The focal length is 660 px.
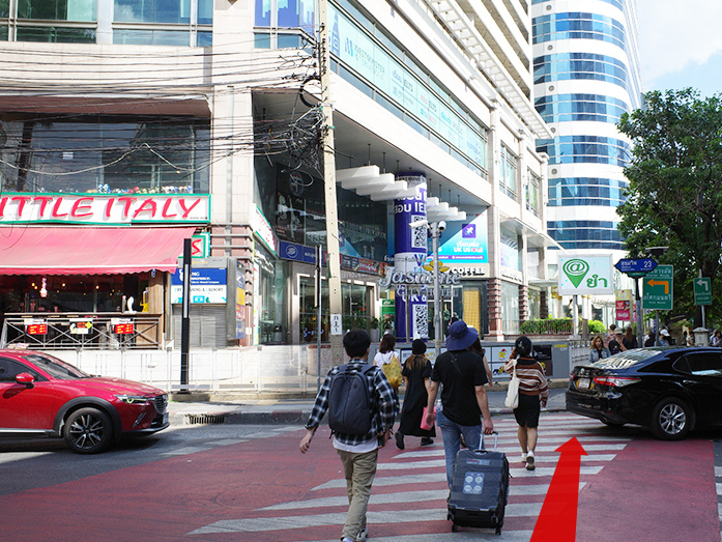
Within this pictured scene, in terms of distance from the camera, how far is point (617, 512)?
6264mm

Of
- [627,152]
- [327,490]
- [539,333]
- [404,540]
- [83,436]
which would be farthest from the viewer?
[627,152]

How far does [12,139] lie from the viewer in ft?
76.2

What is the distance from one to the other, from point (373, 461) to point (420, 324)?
2908 cm

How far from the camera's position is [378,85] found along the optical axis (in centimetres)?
2916

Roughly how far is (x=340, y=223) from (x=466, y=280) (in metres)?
13.1

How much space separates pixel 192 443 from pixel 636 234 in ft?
73.5

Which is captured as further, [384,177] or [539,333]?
[539,333]

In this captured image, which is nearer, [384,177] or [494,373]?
[494,373]

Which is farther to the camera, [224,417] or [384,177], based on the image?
[384,177]

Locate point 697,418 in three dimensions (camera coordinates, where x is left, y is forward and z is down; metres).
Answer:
(-5.35, 10.54, 2.34)

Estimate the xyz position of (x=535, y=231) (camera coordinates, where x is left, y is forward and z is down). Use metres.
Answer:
(-13.71, 52.25, -3.10)

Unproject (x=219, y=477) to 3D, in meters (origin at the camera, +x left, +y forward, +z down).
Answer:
(1.77, 8.27, 2.57)

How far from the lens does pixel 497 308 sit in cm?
4308

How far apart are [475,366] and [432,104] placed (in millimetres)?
31144

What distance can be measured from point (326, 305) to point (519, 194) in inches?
980

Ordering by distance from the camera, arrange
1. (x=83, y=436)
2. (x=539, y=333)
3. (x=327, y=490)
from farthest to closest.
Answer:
1. (x=539, y=333)
2. (x=83, y=436)
3. (x=327, y=490)

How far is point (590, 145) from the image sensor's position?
72019mm

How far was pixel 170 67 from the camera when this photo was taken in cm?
2260

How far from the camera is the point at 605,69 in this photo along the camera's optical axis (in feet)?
241

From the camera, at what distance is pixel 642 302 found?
1985cm

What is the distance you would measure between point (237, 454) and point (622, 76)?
3027 inches

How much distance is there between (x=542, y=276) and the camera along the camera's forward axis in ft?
192
